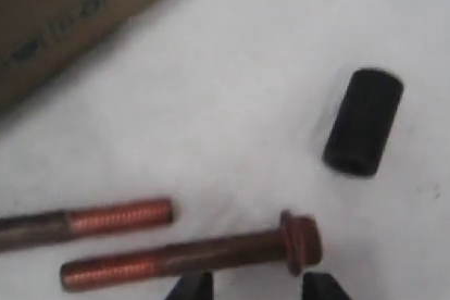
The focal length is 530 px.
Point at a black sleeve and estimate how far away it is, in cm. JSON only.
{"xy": [362, 122], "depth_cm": 16.7}
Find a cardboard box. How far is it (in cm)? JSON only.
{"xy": [26, 17], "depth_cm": 13.4}
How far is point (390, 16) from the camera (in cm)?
19.8
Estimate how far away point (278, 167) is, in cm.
17.8
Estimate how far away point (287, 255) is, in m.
0.160
